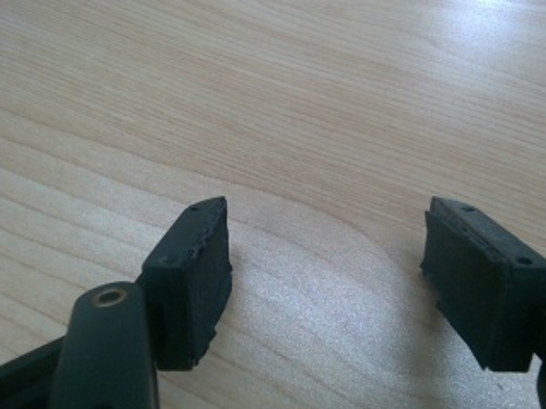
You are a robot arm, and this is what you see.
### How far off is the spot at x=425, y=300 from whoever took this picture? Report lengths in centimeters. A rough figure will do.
~10 centimeters.

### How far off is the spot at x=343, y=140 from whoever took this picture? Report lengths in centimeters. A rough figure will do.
~13 centimeters.

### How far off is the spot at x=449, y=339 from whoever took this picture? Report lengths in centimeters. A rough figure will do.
~10 centimeters.

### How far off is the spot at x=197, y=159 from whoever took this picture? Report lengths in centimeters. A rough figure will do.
~13 centimeters.

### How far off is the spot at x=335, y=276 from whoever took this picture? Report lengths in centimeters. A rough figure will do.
~11 centimeters.

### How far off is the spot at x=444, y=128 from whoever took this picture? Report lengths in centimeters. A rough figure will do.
~13 centimeters.

